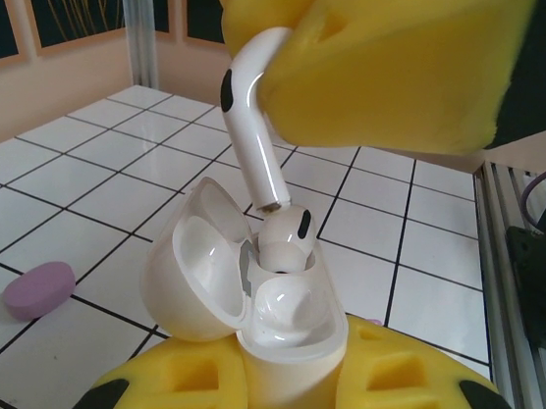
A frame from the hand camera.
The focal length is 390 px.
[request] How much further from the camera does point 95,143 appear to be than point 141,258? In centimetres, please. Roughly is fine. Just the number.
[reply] 19
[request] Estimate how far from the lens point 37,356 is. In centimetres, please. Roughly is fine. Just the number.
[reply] 33
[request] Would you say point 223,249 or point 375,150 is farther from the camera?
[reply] point 375,150
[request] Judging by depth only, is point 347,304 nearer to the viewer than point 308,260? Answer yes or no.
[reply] no
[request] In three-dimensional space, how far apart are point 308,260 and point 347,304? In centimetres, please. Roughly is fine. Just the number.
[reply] 33
